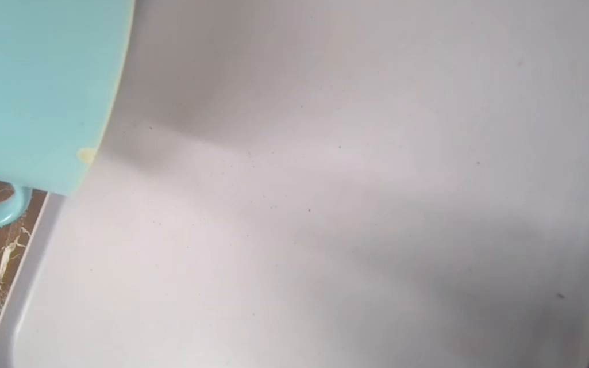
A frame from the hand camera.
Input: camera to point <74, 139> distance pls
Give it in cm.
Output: Somewhere near 11 centimetres.
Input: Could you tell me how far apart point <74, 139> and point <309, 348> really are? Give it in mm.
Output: 120 millimetres or so.
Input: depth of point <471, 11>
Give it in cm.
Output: I'd say 18 centimetres.
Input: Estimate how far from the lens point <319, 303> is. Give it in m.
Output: Close to 0.17 metres.
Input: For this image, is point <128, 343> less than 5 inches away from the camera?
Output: Nope.
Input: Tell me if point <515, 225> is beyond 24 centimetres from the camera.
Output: Nope.
